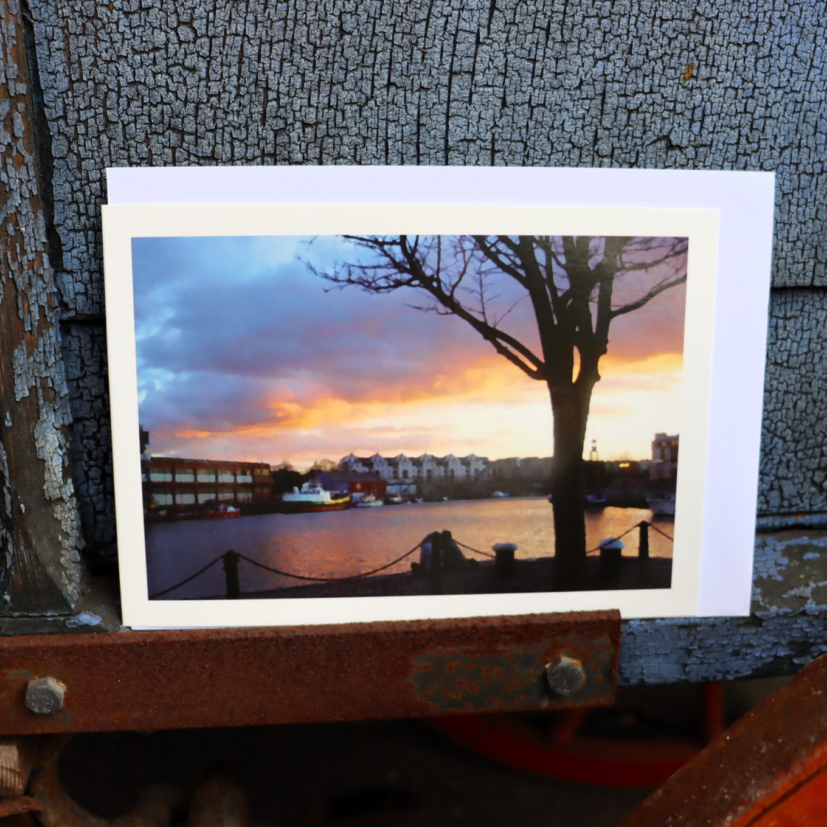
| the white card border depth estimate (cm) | 21.6 |
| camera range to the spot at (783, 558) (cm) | 24.2 |
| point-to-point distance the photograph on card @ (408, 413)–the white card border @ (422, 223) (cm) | 5.2 |
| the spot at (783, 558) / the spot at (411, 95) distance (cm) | 17.4 |
